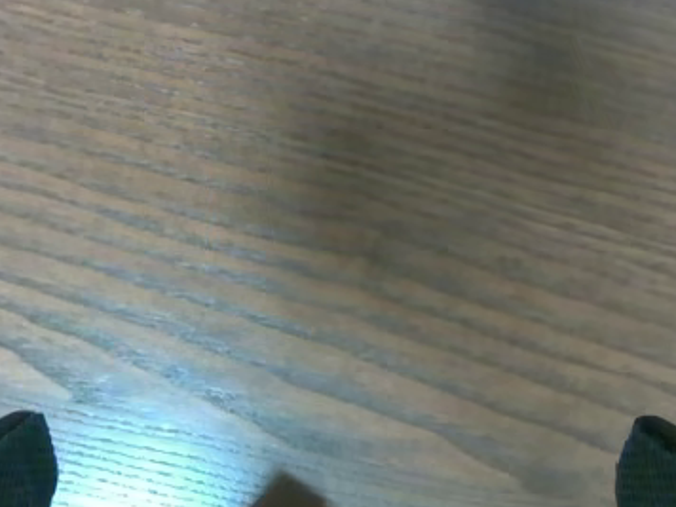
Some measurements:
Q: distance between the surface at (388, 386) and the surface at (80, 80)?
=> 16.1 cm
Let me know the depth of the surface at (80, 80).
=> 22.8 cm
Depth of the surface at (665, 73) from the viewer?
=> 23.8 cm
